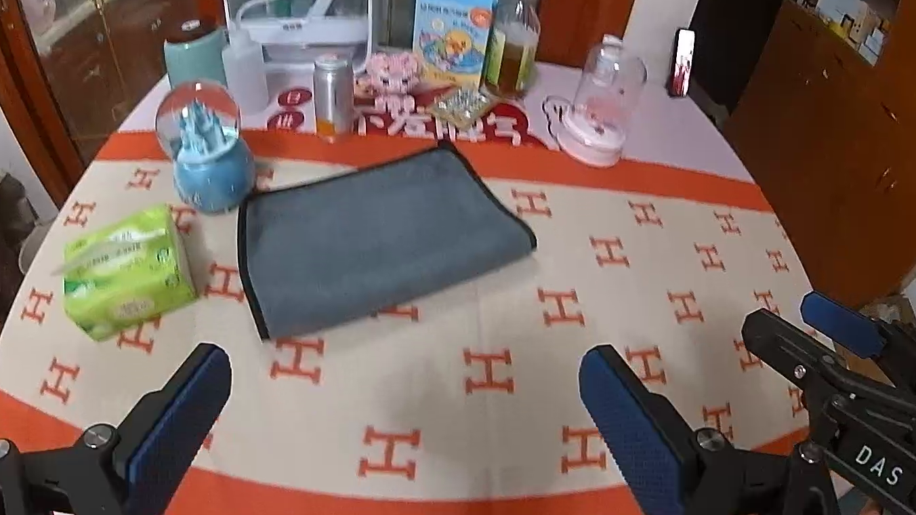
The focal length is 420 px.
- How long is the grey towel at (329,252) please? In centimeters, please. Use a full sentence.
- Lengthwise, the grey towel at (329,252) comes in at around 29.2cm.
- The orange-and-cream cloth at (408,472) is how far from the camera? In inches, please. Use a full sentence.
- The orange-and-cream cloth at (408,472) appears at a camera distance of 11.7in.
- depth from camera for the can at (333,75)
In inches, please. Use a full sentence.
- The can at (333,75) is at a depth of 19.3in.
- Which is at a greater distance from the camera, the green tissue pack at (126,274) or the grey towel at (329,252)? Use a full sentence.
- Of the green tissue pack at (126,274) and the grey towel at (329,252), the more remote from the camera is the grey towel.
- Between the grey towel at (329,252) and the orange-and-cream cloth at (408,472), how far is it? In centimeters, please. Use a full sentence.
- The straight-line distance between the orange-and-cream cloth at (408,472) and the grey towel at (329,252) is 22.7cm.
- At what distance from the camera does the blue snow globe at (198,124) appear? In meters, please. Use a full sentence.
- Relative to the camera, the blue snow globe at (198,124) sits at a depth of 0.404m.
